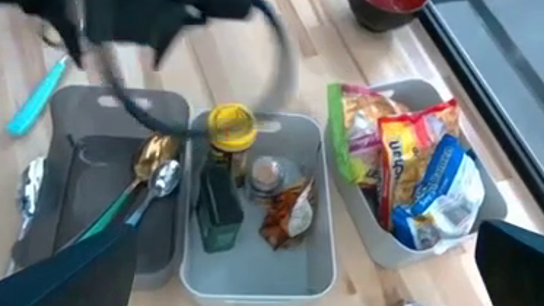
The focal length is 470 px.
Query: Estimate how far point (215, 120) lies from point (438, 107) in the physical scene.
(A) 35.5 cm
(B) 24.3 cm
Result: B
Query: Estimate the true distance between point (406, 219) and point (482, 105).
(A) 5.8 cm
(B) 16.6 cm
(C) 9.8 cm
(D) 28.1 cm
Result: D
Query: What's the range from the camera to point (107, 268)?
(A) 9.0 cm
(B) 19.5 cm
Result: A
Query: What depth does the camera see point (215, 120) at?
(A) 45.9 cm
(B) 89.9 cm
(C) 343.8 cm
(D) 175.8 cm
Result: A
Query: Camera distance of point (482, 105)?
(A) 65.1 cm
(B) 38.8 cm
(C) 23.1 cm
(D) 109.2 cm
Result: A
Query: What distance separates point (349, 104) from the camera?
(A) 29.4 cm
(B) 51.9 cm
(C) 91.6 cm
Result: B
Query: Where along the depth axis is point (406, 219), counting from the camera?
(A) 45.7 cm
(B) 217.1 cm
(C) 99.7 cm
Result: A
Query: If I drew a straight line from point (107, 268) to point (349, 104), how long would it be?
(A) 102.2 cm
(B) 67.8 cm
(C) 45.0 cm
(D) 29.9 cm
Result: C
